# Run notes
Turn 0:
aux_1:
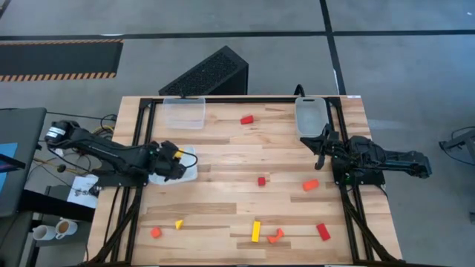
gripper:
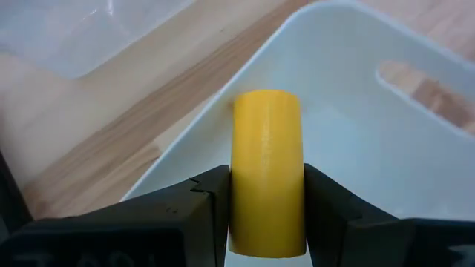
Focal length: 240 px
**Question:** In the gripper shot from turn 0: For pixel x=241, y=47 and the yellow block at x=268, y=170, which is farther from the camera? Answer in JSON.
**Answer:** {"estimate": "pixel x=241, y=47"}

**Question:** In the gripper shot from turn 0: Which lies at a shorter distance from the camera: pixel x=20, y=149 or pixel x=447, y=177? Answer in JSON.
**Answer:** {"estimate": "pixel x=447, y=177"}

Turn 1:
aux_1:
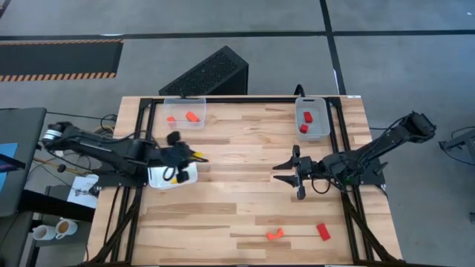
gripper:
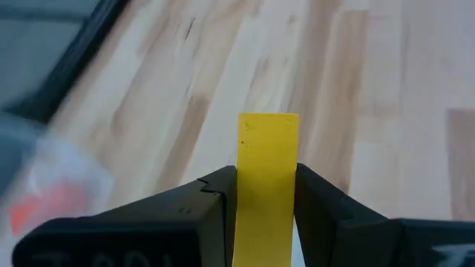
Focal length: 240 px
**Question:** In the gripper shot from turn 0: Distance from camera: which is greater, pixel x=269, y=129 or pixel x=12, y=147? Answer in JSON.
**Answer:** {"estimate": "pixel x=12, y=147"}

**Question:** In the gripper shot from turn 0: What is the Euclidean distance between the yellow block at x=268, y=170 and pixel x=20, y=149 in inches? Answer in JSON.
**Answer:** {"estimate_in": 8.4}

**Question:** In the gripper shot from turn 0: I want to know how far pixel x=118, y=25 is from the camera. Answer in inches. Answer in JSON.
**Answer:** {"estimate_in": 7.6}

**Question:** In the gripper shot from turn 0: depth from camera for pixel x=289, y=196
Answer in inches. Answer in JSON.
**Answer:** {"estimate_in": 3.4}

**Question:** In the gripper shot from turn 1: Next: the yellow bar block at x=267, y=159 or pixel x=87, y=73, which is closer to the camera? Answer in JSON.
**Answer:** {"estimate": "yellow bar block at x=267, y=159"}

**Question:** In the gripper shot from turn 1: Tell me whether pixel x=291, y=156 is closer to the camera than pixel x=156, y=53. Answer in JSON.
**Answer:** {"estimate": true}

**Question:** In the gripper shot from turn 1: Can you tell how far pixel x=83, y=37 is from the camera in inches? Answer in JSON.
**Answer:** {"estimate_in": 15.3}

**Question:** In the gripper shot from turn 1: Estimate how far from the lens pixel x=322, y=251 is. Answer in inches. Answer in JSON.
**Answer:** {"estimate_in": 3.0}

